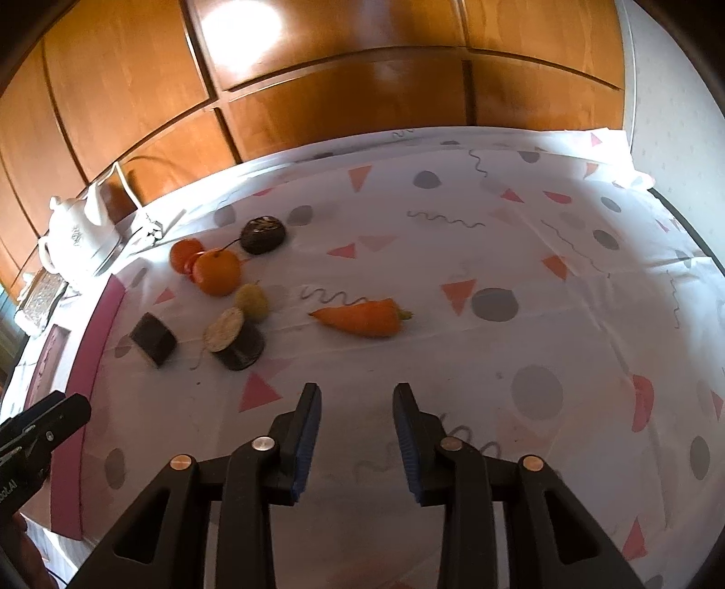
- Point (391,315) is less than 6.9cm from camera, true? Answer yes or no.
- No
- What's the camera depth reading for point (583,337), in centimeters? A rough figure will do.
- Approx. 13cm
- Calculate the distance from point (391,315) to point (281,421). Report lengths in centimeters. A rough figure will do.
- Approx. 8cm
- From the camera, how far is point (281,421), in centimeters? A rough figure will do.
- Approx. 9cm
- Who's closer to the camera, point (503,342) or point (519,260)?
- Point (503,342)
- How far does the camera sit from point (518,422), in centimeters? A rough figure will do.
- Approx. 11cm
